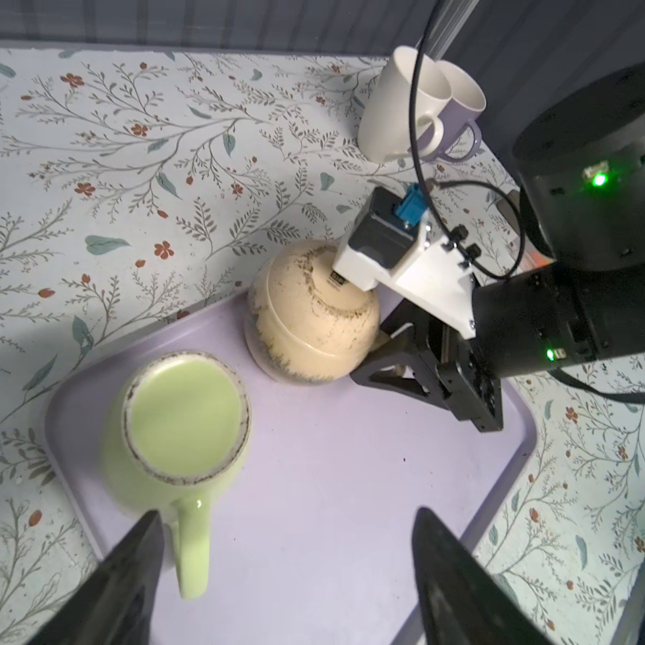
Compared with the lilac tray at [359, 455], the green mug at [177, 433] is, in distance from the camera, closer.
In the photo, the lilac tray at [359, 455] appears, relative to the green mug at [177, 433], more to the right.
